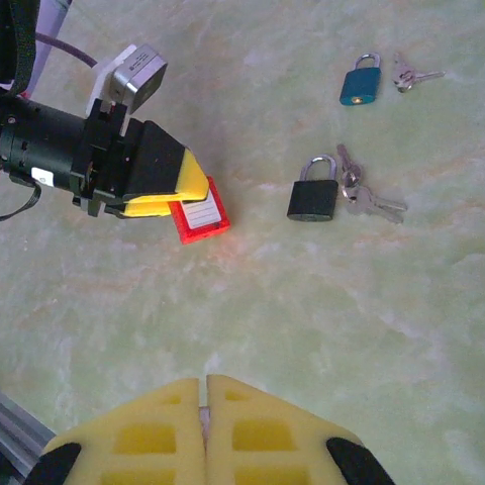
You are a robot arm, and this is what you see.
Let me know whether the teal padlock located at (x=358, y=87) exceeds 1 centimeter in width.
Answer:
yes
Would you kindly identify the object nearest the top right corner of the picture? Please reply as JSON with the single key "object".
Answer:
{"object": "keys"}
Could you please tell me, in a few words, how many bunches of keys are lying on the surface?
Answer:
Two bunches
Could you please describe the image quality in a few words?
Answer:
Somewhat grainy, with muted colours
